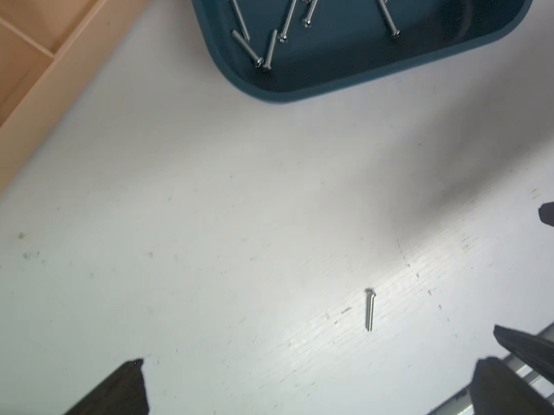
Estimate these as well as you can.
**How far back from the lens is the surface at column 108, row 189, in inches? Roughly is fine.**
11 inches

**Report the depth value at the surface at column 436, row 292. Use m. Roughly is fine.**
0.30 metres

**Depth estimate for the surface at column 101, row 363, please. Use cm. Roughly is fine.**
30 centimetres

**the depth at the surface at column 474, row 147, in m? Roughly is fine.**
0.29 metres

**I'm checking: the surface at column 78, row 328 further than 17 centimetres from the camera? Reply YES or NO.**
YES

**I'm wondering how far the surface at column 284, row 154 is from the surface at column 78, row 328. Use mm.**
210 millimetres

